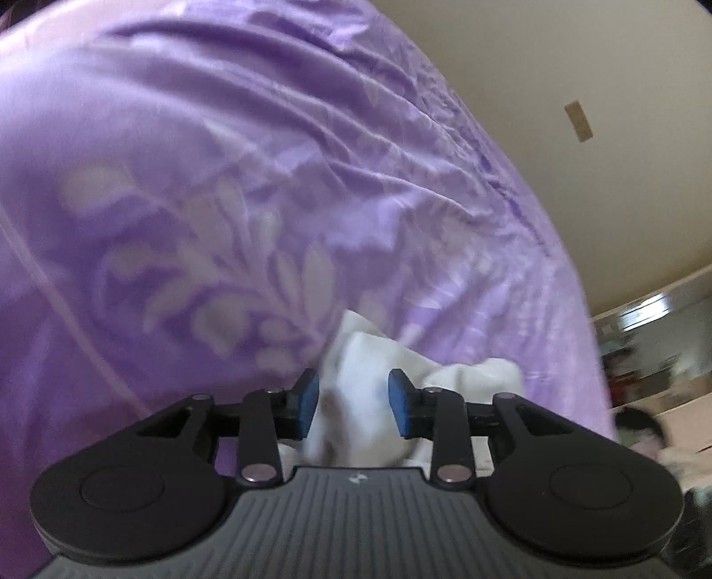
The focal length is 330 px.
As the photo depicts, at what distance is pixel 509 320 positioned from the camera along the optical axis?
0.439m

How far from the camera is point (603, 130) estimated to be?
1202mm

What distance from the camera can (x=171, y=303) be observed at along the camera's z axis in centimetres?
11.2

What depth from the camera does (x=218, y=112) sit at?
146 millimetres

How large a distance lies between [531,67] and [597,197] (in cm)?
91.0

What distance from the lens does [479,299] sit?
1.227 feet

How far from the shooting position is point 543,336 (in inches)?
21.95

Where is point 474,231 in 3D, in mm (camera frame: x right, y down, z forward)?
(163, -91, 436)

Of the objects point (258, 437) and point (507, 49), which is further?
point (507, 49)

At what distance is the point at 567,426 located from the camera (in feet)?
0.220

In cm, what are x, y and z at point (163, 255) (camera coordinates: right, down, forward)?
(-7.3, -1.5, 10.9)

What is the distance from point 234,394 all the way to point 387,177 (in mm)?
212

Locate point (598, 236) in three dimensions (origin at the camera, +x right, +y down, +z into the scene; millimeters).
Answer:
(1598, -398, 1737)

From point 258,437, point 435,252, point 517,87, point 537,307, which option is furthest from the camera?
point 517,87

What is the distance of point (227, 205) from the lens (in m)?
0.137

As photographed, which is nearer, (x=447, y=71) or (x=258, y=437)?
(x=258, y=437)

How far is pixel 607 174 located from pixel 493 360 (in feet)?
6.178

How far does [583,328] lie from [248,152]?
106.8cm

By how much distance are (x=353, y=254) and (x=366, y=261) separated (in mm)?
13

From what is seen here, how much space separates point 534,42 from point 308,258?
1575 mm

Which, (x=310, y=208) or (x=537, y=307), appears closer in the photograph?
(x=310, y=208)

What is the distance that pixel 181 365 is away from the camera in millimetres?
113

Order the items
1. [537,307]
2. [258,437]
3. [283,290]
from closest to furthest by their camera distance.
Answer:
[258,437] → [283,290] → [537,307]
